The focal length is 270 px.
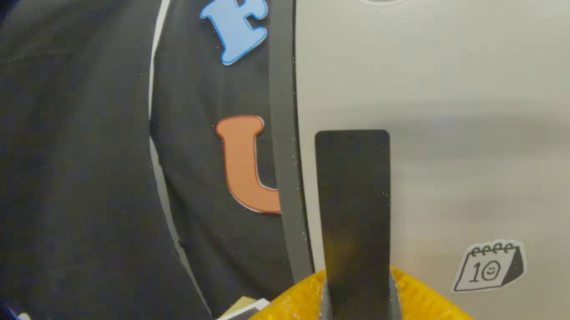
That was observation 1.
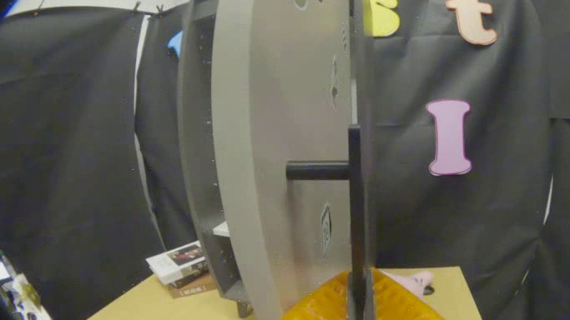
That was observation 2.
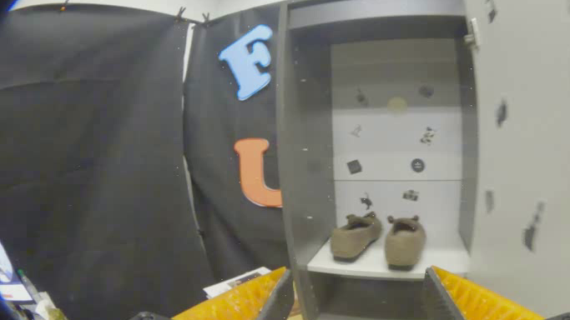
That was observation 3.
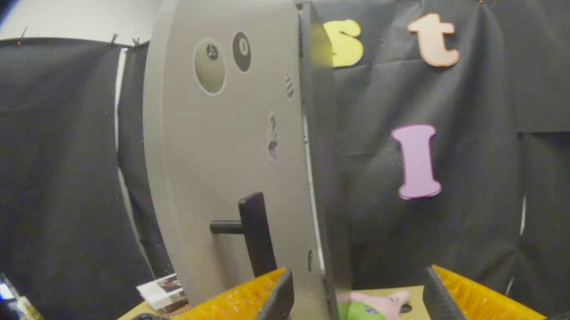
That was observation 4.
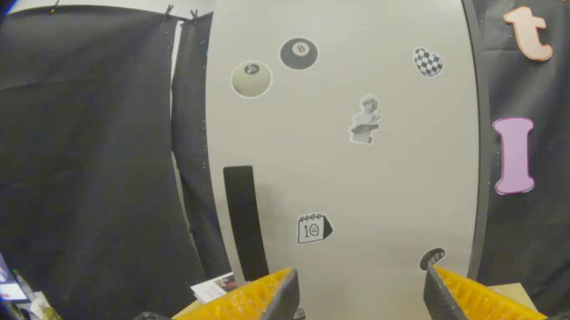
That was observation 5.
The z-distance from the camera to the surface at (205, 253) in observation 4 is 0.179 m.
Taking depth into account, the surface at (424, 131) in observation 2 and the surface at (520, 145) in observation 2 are 0.404 m apart.
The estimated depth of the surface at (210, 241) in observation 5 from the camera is 1.179 m.
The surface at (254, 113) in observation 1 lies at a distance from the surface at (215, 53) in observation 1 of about 0.301 m.
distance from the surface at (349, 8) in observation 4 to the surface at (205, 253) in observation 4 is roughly 1.240 m
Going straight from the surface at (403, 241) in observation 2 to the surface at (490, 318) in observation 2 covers 0.771 m.
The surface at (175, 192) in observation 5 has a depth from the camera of 1.185 m.
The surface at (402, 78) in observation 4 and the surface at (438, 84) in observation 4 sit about 0.150 m from each other.
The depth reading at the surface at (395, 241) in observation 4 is 0.970 m.
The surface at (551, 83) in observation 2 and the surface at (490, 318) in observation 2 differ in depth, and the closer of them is the surface at (551, 83) in observation 2.
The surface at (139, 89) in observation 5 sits 1.082 m from the camera.
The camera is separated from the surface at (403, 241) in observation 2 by 0.966 m.
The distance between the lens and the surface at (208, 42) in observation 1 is 0.825 m.
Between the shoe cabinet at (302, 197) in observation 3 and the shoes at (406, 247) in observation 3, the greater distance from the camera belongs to the shoe cabinet.
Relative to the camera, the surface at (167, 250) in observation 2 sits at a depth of 1.291 m.
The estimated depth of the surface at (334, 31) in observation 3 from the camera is 0.521 m.
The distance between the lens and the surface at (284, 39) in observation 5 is 0.272 m.
